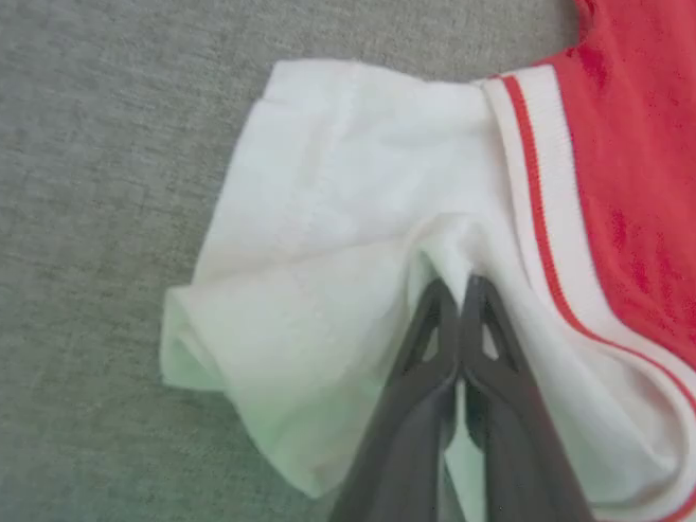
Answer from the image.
Input: please estimate depth for the surface at (493, 201)
Answer in centimeters. Leave out the unit.
Output: 11.8
Input: Camera-to-surface at (200, 302) range (centimeters)? Leave out the unit.
Output: 10.5
Input: How far is the surface at (340, 136) from me, looking through this camera (centimeters)? Leave out the unit.
Output: 11.7
Input: I'm wondering how far the surface at (622, 365) is from the surface at (200, 302). Answer in centimeters. Leave out the unit.
Output: 9.3
